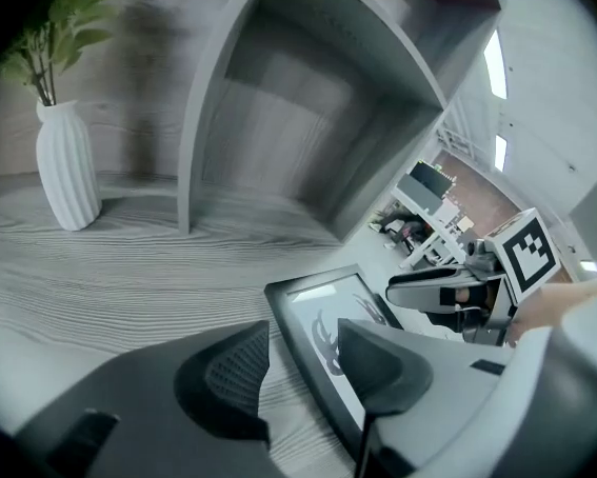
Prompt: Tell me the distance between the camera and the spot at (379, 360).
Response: 0.06 m

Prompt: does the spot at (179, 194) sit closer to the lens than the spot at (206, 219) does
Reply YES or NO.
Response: YES

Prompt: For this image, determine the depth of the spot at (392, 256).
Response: 2.14 m

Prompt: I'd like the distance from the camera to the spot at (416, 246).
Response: 2.40 m

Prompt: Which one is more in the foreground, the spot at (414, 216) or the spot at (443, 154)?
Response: The spot at (414, 216)

